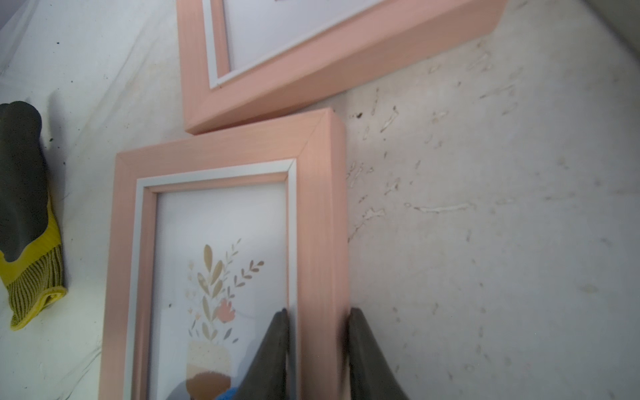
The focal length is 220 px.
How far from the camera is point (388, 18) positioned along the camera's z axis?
0.258 feet

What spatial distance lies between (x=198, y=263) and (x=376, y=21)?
13.7 centimetres

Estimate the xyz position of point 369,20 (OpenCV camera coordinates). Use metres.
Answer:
(0.019, -0.059, 0.081)

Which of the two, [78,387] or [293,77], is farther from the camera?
[78,387]

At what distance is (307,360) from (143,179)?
0.133m

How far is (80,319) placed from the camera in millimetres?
188

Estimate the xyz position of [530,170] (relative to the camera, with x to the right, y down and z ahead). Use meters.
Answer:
(0.074, -0.009, 0.078)

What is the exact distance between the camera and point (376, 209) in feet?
0.317

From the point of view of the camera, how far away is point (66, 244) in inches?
8.17

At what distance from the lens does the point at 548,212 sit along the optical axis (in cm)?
7.5

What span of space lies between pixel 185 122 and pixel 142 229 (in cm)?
6.7

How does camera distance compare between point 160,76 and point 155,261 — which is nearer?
point 155,261

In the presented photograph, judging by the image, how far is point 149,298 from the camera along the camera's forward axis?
137 mm

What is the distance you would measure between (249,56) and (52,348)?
0.300 m

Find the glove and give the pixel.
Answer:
(24, 194)

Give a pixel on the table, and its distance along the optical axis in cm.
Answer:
[485,207], 8.2 cm

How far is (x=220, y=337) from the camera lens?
120 mm

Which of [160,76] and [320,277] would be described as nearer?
[320,277]

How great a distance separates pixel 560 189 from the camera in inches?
2.92
